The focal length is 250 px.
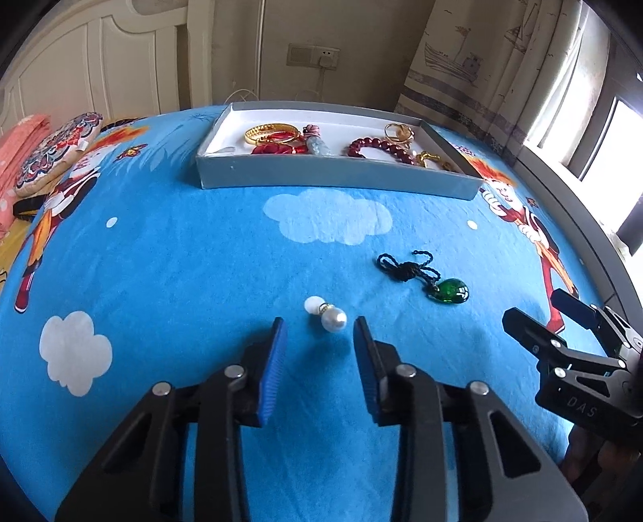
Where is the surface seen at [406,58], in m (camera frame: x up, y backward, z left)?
(0.766, -0.644, -0.318)

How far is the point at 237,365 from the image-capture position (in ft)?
0.25

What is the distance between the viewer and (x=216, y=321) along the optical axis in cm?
12.8

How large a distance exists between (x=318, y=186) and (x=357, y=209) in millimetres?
42

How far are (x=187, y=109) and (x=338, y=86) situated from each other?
21.97 inches

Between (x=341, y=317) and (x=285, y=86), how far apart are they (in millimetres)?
892

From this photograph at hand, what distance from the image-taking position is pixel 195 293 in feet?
0.45

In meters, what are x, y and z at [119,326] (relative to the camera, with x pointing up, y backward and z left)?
(-0.039, -0.113, 0.125)

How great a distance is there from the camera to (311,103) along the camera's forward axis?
0.29 metres

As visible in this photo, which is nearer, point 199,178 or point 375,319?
point 375,319

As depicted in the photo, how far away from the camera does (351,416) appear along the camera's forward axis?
0.11 metres

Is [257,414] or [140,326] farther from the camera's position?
[140,326]

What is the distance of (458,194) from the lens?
23.7 cm

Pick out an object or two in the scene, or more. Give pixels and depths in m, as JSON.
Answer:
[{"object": "grey box", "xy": [333, 177], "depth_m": 0.206}, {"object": "bed", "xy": [180, 261], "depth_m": 0.148}, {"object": "green pendant", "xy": [452, 290], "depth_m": 0.155}]

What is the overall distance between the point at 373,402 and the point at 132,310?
5.76 inches

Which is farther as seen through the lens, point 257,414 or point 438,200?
point 438,200

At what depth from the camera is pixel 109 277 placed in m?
0.13

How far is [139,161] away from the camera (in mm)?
216
